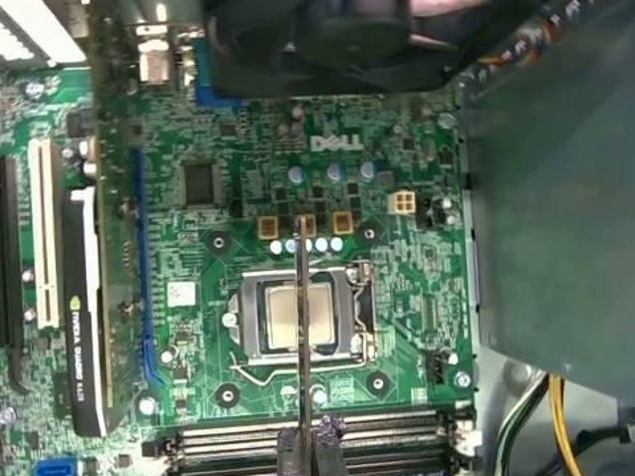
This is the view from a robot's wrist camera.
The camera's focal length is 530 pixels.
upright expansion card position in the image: (84,305)
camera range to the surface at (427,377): 27cm
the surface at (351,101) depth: 27cm
